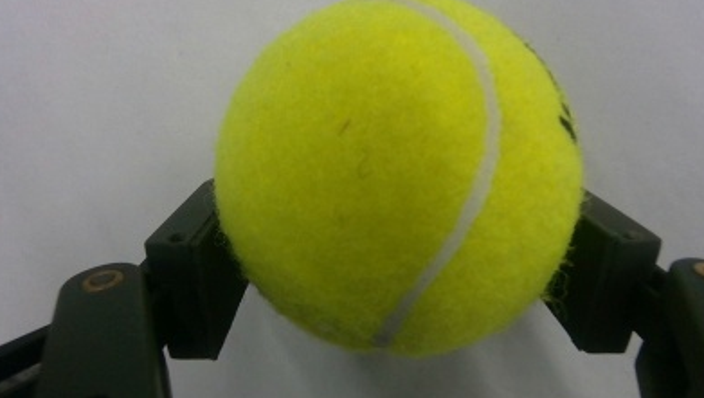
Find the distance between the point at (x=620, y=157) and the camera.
11.4 centimetres
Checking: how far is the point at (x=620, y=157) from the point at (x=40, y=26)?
18.0 centimetres
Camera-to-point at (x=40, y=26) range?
12.2 centimetres
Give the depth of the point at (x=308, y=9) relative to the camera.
12.0 centimetres
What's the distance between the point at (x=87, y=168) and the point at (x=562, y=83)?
14.4 centimetres
